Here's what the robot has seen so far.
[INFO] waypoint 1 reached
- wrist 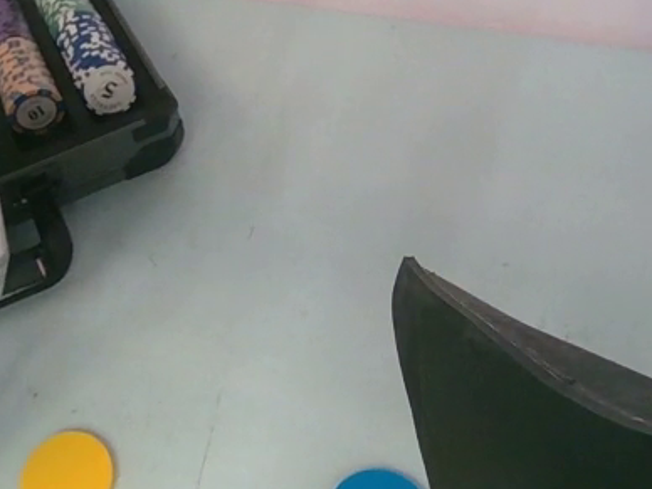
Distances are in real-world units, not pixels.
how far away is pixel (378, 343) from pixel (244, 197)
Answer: About 0.137 meters
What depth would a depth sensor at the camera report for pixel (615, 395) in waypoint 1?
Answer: About 0.091 meters
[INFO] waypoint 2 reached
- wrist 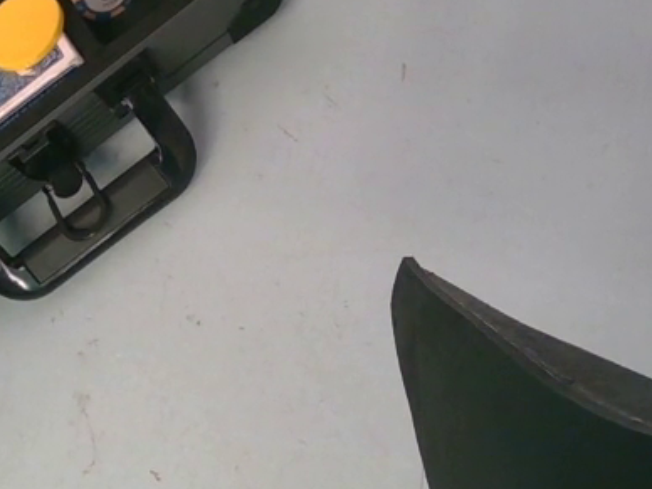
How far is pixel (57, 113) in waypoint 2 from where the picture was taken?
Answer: About 0.359 meters
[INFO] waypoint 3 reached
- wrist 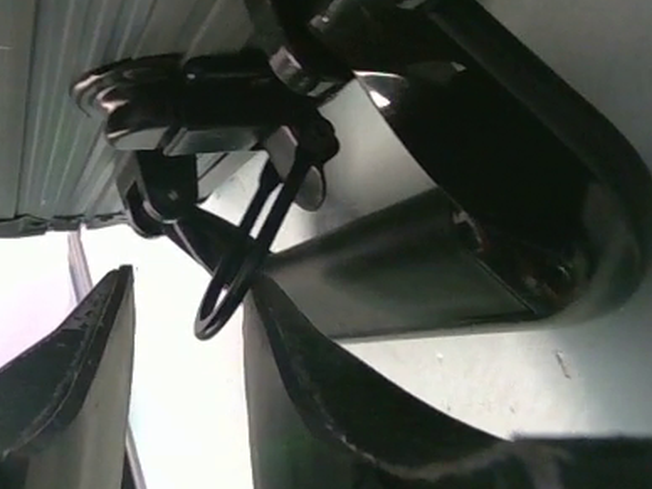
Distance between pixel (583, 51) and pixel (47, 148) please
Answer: About 0.117 meters
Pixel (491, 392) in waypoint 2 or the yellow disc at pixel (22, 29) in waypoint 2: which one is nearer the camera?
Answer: Pixel (491, 392) in waypoint 2
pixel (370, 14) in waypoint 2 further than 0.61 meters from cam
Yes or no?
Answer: No
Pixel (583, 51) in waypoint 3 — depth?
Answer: About 0.115 meters
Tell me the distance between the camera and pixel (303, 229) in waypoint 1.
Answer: About 0.466 meters
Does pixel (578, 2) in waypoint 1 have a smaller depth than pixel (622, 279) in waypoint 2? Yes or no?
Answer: No
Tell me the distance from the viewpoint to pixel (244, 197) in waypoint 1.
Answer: About 0.484 meters
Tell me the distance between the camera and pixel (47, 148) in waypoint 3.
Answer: About 0.166 meters
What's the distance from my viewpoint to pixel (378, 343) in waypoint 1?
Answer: About 0.418 meters
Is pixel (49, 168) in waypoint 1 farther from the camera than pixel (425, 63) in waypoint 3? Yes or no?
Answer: Yes
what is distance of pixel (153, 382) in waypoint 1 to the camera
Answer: About 0.403 meters
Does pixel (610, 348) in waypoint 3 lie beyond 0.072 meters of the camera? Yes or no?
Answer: Yes
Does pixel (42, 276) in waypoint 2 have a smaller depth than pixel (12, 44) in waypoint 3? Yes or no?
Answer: No
